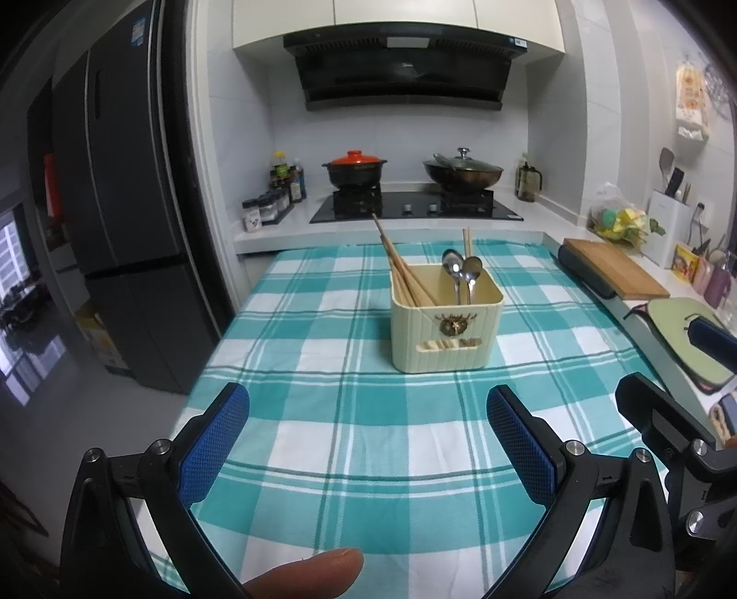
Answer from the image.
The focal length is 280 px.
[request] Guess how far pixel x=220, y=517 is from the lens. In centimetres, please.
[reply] Maybe 23.1 centimetres.
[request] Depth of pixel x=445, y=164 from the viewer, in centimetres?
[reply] Maybe 75.6 centimetres.
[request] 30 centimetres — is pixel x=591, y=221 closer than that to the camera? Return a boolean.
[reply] false
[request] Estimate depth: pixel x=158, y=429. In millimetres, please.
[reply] 1073 millimetres or so.
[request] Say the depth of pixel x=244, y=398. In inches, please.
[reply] Looks like 3.8 inches.
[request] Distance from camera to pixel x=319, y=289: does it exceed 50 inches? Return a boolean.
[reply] false
